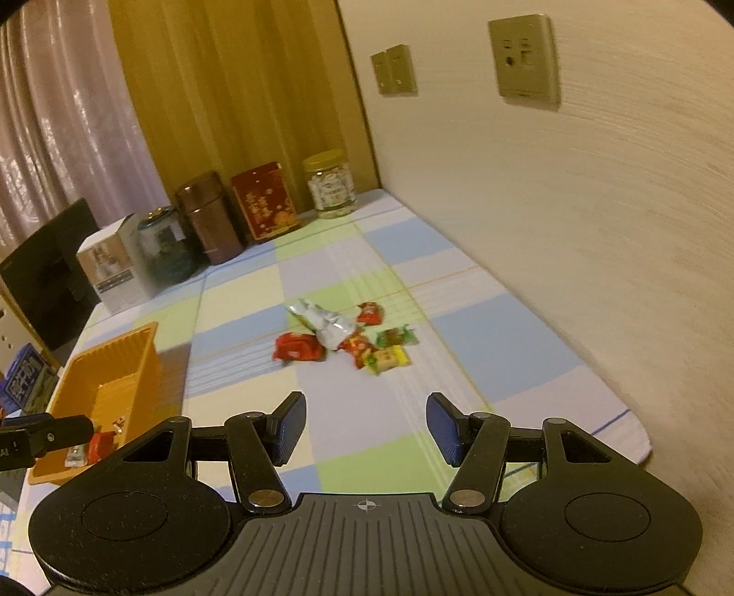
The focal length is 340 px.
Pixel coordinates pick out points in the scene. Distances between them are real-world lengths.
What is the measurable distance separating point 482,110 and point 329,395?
0.371m

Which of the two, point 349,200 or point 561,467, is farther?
point 349,200

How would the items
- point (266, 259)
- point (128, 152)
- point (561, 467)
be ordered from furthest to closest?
point (128, 152)
point (266, 259)
point (561, 467)

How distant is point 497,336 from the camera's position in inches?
14.91

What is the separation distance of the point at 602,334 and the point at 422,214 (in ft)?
1.475

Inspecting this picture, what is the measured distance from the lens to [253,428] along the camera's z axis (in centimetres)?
8.5

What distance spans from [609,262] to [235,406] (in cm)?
43.0

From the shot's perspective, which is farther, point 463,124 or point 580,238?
point 463,124

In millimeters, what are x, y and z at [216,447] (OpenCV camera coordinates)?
(-41, 36, 83)

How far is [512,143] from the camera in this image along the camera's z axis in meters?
0.309

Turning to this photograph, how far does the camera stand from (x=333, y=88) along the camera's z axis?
26.10 inches

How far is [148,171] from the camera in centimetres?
129.2

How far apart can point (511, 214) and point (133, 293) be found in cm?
76.5

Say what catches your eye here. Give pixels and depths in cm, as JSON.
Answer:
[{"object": "flat red packet", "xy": [296, 349], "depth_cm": 41.8}, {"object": "silver-and-green pouch", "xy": [326, 323], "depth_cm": 43.6}]

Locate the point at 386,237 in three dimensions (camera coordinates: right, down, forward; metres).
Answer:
(0.040, -0.150, 0.628)

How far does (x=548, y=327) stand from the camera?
36.7 cm

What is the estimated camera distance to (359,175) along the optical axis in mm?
808

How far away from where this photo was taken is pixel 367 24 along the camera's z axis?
0.477m
